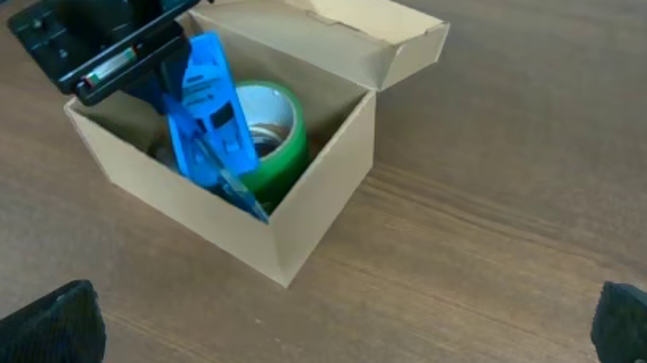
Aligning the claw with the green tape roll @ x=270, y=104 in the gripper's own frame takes 7.0 cm to the left and 9.7 cm down.
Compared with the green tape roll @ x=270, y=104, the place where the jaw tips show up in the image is lower.
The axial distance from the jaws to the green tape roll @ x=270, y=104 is 32.2 cm.
